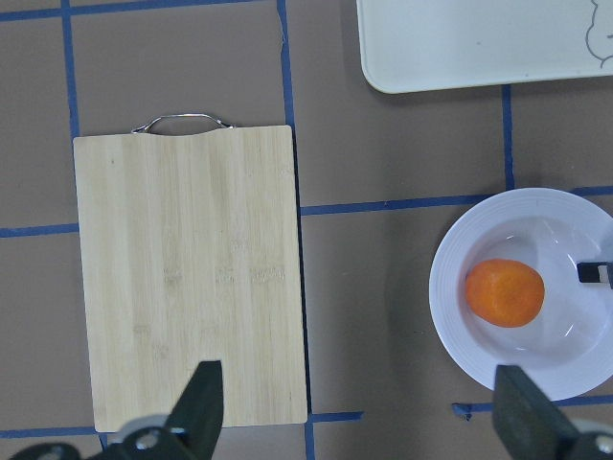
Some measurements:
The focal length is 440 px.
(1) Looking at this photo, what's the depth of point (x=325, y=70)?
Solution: Roughly 19.6 inches from the viewpoint.
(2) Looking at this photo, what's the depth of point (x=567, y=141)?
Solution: Roughly 19.6 inches from the viewpoint.
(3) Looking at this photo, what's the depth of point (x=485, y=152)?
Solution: Roughly 19.7 inches from the viewpoint.
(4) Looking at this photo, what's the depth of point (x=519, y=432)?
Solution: Roughly 5.0 inches from the viewpoint.
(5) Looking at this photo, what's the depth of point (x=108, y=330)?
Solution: Roughly 19.9 inches from the viewpoint.
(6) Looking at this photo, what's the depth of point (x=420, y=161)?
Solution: Roughly 19.7 inches from the viewpoint.
